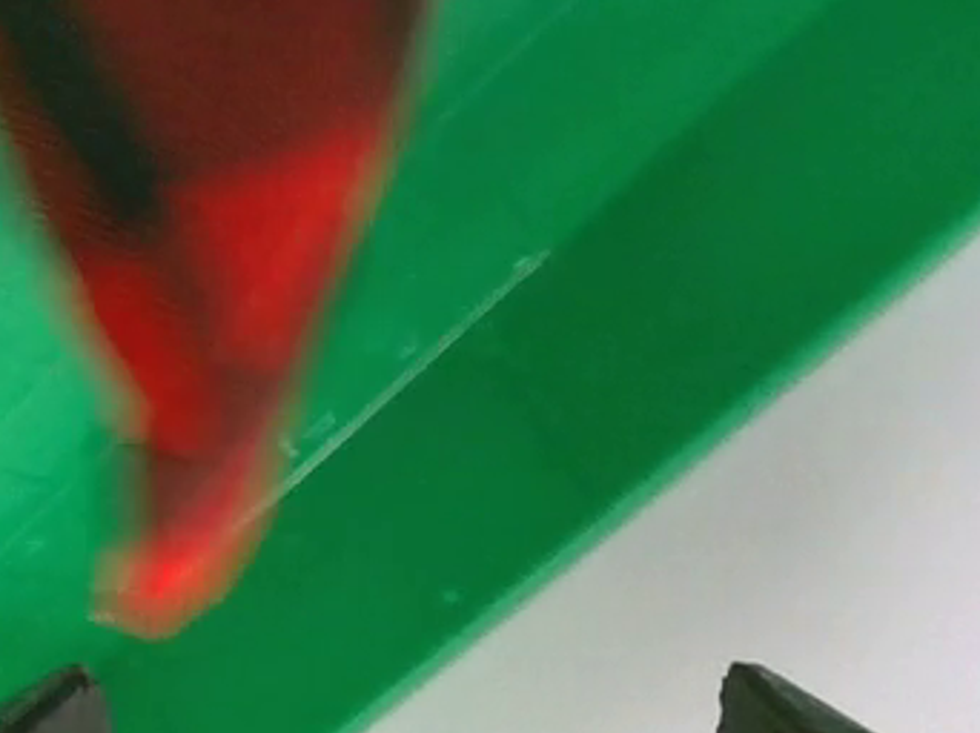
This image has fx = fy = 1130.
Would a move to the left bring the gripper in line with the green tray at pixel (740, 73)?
no

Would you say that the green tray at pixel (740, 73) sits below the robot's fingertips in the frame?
no

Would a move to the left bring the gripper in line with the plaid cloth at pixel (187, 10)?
yes

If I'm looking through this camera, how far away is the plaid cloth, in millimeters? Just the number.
126

